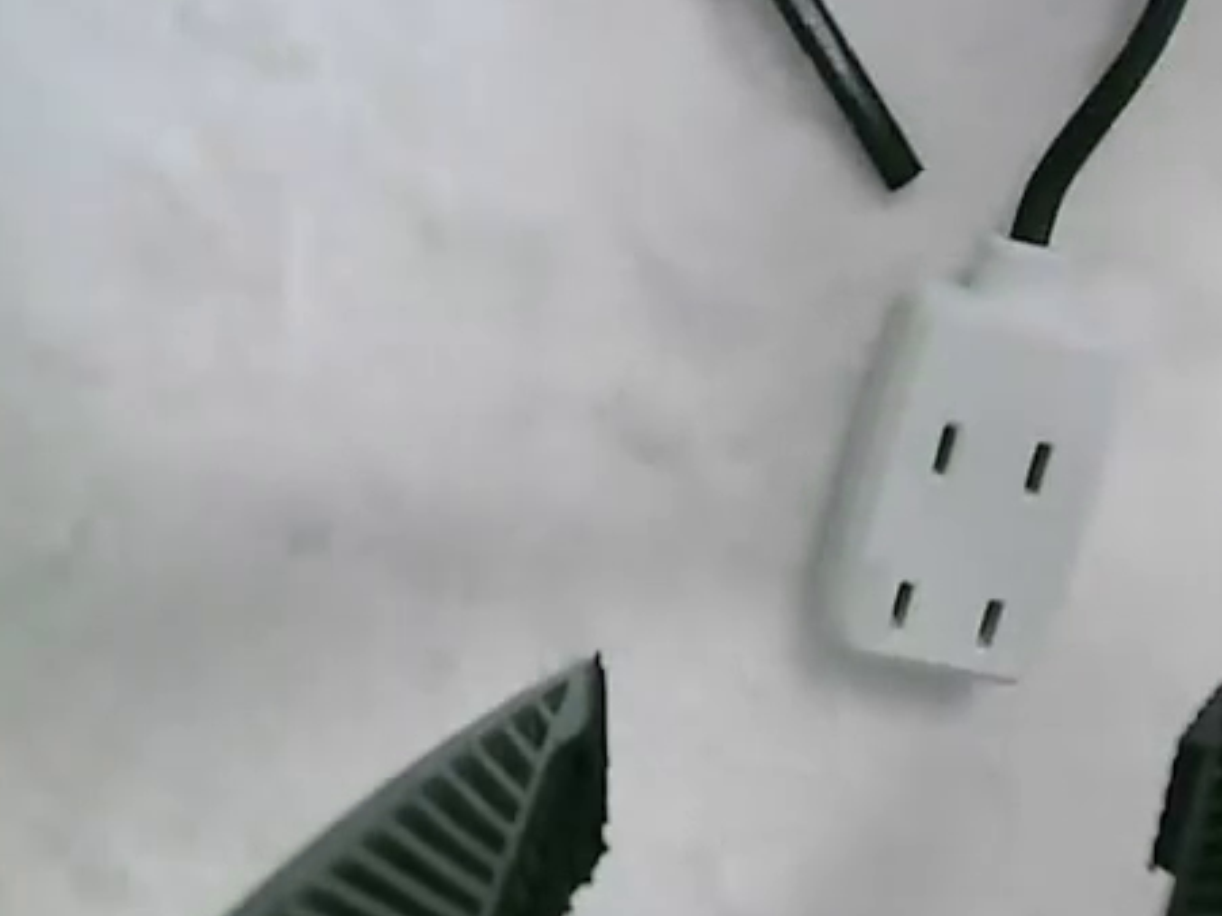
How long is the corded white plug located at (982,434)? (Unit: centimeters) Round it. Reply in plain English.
End to end, the corded white plug located at (982,434) spans about 6 cm.
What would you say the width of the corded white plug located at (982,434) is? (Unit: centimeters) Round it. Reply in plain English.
The real-world width of the corded white plug located at (982,434) is close to 3 cm.
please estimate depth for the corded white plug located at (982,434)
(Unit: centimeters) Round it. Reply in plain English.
The corded white plug located at (982,434) is at a depth of 16 cm.
